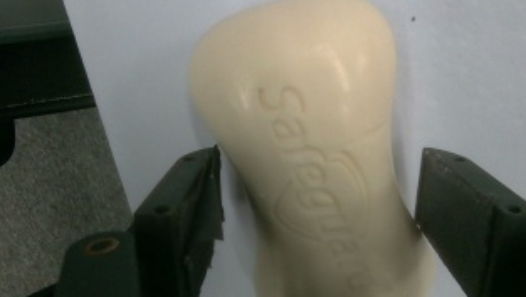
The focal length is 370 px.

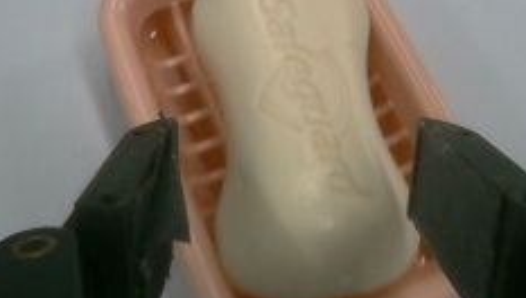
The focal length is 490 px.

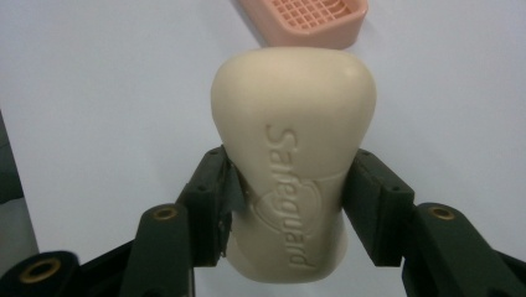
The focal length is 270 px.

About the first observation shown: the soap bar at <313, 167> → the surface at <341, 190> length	1.1 cm
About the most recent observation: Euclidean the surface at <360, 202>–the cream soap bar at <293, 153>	2.6 cm
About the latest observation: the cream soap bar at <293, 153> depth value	7.9 cm
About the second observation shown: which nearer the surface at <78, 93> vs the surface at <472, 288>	The surface at <472, 288>
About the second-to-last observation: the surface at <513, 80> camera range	19.2 cm
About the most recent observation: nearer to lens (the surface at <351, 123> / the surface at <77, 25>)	The surface at <351, 123>
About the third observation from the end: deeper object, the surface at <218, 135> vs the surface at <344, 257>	The surface at <344, 257>
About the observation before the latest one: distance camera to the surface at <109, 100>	16.6 cm
